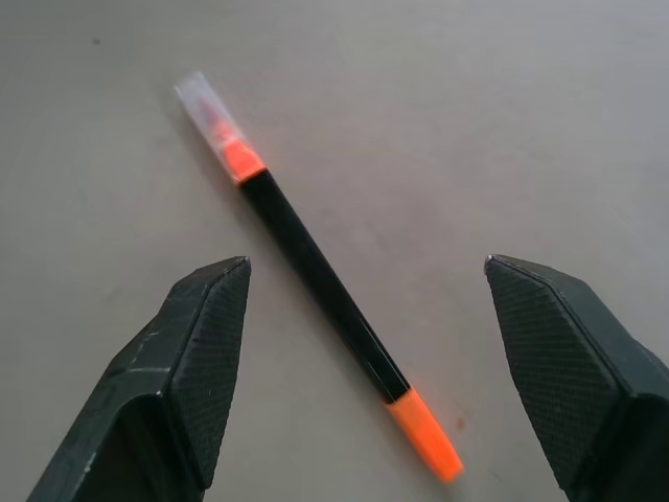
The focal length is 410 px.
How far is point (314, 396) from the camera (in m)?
0.130
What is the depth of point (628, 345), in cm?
6.2
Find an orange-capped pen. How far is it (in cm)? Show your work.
Pixel: (249, 173)
Endpoints: (186, 80), (455, 477)
Span in the image = √((455 − 186)² + (477 − 80)²) = 480 px
Real span ≈ 15.5 cm
Distance from the camera = focal length × real span ÷ span in the image = 410 × 15.5 ÷ 480 = 13.2 cm
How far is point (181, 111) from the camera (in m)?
0.135
